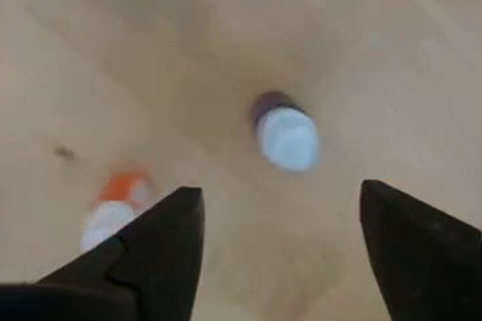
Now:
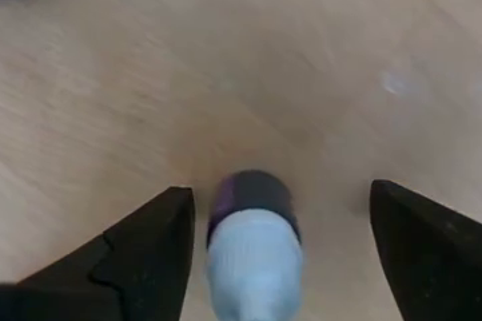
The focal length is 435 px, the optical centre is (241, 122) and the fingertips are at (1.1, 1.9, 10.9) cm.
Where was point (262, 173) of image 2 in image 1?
[280, 93]
